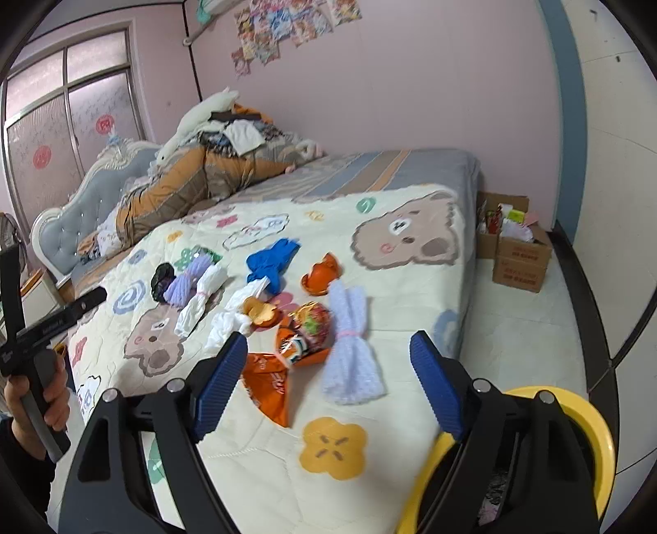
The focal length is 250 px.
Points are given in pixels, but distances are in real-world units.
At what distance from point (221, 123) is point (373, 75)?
40.52 inches

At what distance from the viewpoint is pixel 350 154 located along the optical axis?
1.64 metres

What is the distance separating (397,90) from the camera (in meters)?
1.25

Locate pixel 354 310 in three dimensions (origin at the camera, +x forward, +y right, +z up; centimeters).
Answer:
(29.1, 2.8, -5.1)

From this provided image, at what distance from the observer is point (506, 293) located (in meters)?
1.01

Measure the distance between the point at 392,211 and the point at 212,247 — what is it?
17.61 inches

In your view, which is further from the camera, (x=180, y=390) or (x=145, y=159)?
(x=145, y=159)

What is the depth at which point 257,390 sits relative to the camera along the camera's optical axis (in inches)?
8.02

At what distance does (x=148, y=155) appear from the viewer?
155.6 cm

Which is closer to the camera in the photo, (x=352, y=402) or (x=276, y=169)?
(x=352, y=402)

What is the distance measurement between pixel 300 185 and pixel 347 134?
749 mm

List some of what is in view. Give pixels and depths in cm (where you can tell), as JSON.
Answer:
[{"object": "colourful snack bag", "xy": [313, 325], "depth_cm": 24.9}, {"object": "flat orange packet", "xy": [267, 383], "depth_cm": 21.2}, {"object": "yellow bin", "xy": [586, 427]}]

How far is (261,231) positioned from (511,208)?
1.49 meters

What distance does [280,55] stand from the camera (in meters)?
1.40

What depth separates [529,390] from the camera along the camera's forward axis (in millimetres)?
200

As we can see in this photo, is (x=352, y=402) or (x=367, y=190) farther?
(x=367, y=190)

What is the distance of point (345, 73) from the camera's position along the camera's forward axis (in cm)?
132.3

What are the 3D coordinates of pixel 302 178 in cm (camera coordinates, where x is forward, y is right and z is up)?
(127.6, -14.7, 46.6)
